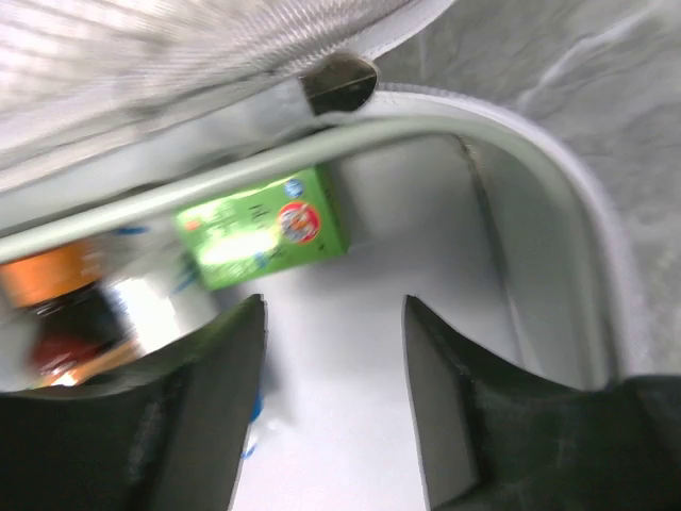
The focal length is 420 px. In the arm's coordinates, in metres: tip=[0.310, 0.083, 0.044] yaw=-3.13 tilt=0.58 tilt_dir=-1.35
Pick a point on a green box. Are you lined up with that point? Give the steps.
Green box: pixel (280, 224)
Spot straight below the gripper: (343, 281)
Offset right in the image ~ -0.020 m
Offset up in the image ~ 0.028 m
Image right, in the arm's axes = (cos(yaw), sin(yaw)) = (cos(-3.13), sin(-3.13)) = (-1.000, -0.012)
Image up, in the arm's axes = (-sin(yaw), cos(yaw)) = (0.012, -1.000)
Move = offset right * image right + offset up * image up = -0.020 * (-1.000, -0.012) + 0.028 * (0.012, -1.000) = (0.020, -0.028) m
Goal = tip + move = (0.310, 0.083) + (0.020, -0.028) = (0.330, 0.055) m
Distance to move = sqrt(0.020**2 + (-0.028)**2) = 0.034 m
Lined up (within 0.02 m)? 0.034 >= 0.02, so no
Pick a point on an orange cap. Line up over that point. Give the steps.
Orange cap: pixel (40, 277)
Spot straight below the gripper: (343, 281)
Offset right in the image ~ -0.103 m
Offset up in the image ~ 0.010 m
Image right, in the arm's axes = (cos(yaw), sin(yaw)) = (cos(-3.13), sin(-3.13)) = (-1.000, -0.012)
Image up, in the arm's axes = (-sin(yaw), cos(yaw)) = (0.012, -1.000)
Move = offset right * image right + offset up * image up = -0.103 * (-1.000, -0.012) + 0.010 * (0.012, -1.000) = (0.103, -0.009) m
Goal = tip + move = (0.310, 0.083) + (0.103, -0.009) = (0.413, 0.074) m
Distance to move = sqrt(0.103**2 + (-0.009)**2) = 0.103 m
Lined up before moving (within 0.02 m)? 0.103 >= 0.02, so no
